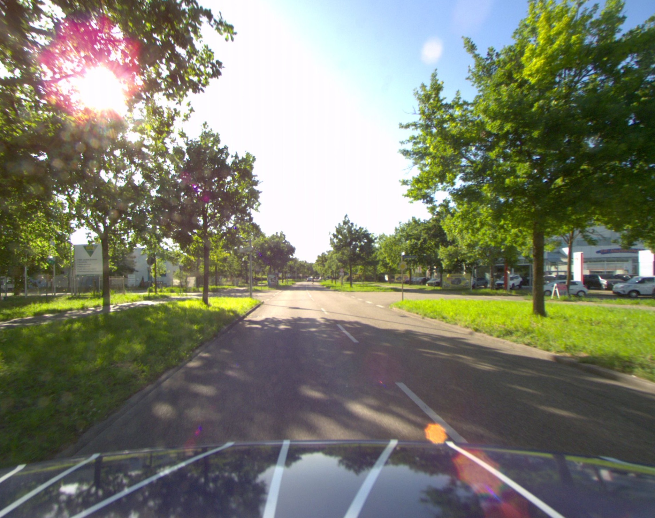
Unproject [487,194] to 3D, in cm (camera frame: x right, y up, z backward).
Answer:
(419, 170, -933)

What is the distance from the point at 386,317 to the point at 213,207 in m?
9.44

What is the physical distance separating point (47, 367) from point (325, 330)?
7059 millimetres

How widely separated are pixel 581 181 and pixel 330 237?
39.4 meters

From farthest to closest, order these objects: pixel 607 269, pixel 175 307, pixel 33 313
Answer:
1. pixel 607 269
2. pixel 175 307
3. pixel 33 313

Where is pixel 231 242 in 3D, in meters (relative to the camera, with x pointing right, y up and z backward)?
(-4.88, 0.81, -15.42)

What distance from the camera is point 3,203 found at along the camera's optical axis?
41.5 feet

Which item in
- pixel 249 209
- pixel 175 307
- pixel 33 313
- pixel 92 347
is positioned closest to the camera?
pixel 92 347

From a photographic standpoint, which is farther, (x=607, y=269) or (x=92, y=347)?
(x=607, y=269)

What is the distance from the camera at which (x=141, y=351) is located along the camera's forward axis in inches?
249

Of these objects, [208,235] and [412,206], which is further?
[208,235]

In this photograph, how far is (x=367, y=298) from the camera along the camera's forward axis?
26.0 m

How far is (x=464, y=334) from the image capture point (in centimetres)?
972

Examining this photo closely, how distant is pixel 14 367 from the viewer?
463 centimetres

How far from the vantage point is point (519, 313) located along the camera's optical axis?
12.9 m

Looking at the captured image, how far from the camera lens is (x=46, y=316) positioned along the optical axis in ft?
37.0

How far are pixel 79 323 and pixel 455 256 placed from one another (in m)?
33.1

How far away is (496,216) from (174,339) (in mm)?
9280

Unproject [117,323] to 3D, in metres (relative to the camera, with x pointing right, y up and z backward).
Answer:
(-7.48, -2.28, -10.23)

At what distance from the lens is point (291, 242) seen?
7044cm

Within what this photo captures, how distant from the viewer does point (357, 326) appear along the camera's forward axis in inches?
436

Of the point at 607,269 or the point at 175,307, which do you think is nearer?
the point at 175,307

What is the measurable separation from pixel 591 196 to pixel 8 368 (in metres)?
12.9
